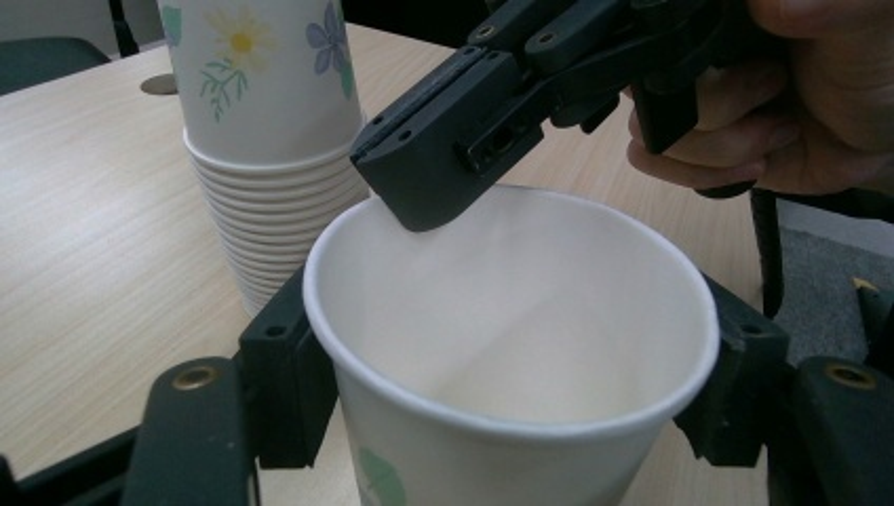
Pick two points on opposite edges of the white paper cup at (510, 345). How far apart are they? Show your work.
Physical size ≈ 5.4 cm
Edges: (323, 345), (717, 345)
Size in the image = 717 − 323 = 394 px
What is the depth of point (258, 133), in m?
0.16
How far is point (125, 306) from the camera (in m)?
0.24
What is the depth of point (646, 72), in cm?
9.6
